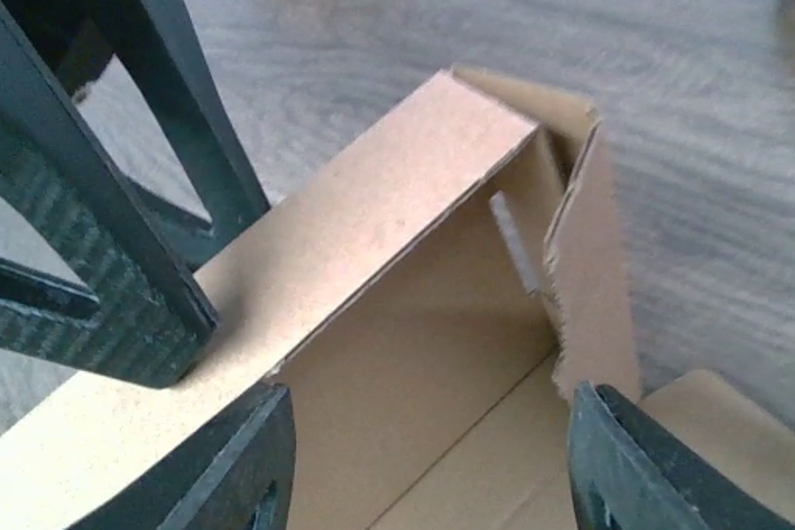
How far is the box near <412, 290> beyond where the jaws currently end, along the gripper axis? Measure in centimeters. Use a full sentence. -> In the pointing direction, the distance still to close between the jaws and the box near <412, 290> is 5.2 centimeters.
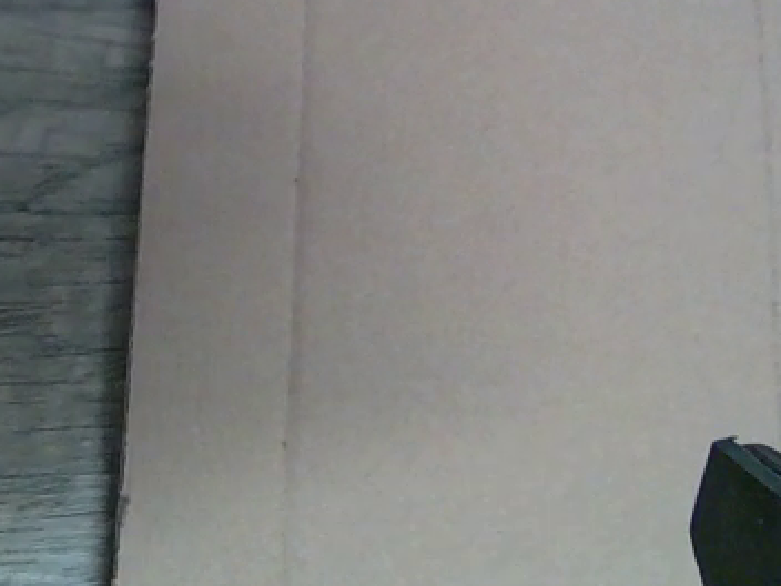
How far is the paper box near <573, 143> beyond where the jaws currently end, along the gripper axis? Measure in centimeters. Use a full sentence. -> In the pointing direction, the distance still to close between the jaws and the paper box near <573, 143> is 10.9 centimeters.
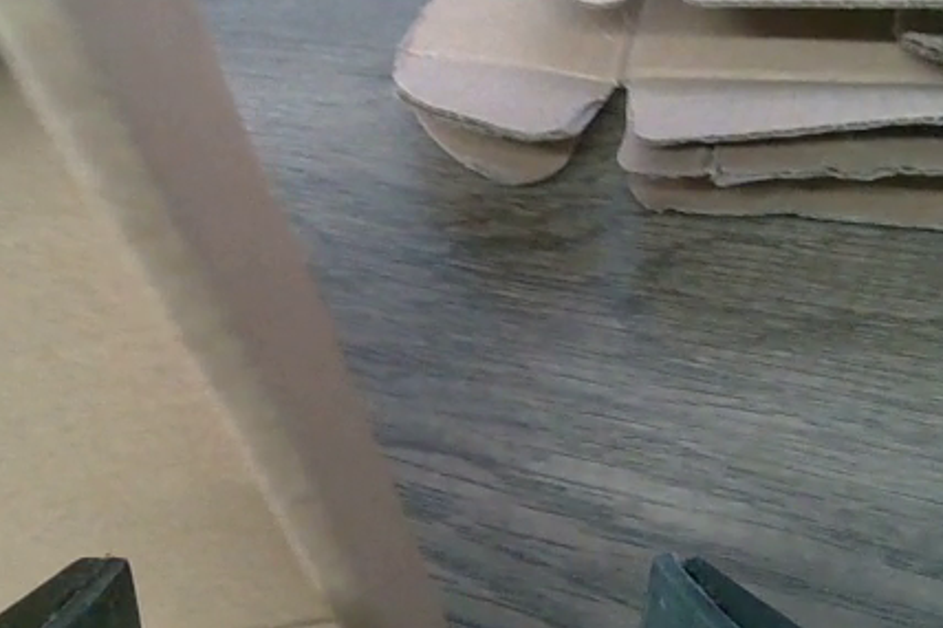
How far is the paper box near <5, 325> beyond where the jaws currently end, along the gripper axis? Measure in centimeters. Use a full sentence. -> In the pointing direction, the distance still to close between the jaws and the paper box near <5, 325> is 2.4 centimeters.
